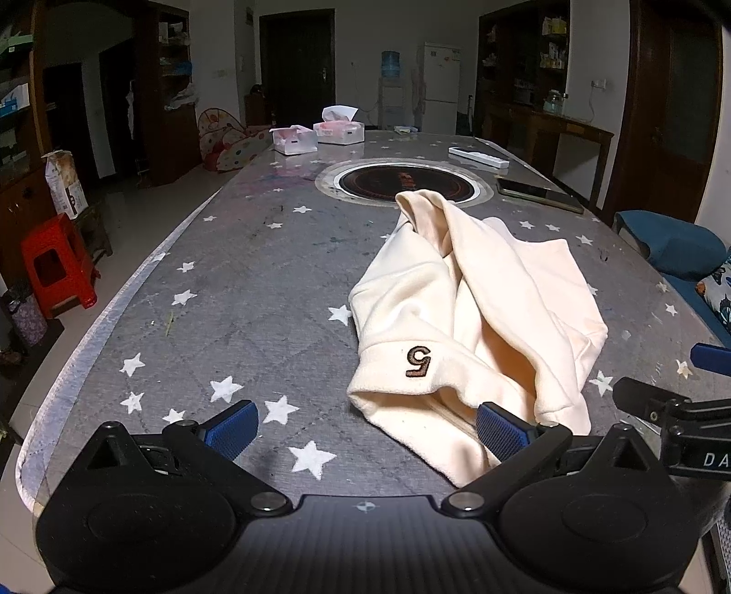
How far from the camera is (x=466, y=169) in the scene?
0.65 m

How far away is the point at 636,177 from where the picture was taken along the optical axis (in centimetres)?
170.1

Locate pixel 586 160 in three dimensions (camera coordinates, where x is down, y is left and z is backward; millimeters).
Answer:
(-1314, -1792, -2112)

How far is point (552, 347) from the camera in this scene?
0.19 metres

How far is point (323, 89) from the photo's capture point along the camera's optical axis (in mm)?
3916

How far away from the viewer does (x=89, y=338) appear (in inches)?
9.67

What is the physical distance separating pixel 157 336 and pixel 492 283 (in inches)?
10.95

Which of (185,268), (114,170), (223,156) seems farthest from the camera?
(114,170)

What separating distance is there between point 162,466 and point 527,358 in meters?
0.18

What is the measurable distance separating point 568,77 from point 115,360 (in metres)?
3.44

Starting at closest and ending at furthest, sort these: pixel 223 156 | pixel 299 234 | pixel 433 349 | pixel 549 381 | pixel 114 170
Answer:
pixel 549 381 → pixel 433 349 → pixel 299 234 → pixel 223 156 → pixel 114 170

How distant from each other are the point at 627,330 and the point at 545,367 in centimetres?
18.3

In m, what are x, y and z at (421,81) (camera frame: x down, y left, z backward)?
(-3.207, -0.714, -3.658)

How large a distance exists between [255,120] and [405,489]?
15.047 ft

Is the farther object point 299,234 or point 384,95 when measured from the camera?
point 384,95

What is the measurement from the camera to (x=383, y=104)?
4059 millimetres

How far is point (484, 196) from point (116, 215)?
330.5 cm

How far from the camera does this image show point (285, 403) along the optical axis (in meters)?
0.20

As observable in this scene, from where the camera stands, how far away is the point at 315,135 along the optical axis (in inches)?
28.90

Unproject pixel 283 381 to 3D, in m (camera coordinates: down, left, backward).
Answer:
(0.040, 0.056, -0.219)

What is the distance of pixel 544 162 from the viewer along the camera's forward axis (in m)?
2.75

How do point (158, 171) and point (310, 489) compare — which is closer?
point (310, 489)

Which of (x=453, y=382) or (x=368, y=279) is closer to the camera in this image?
(x=453, y=382)
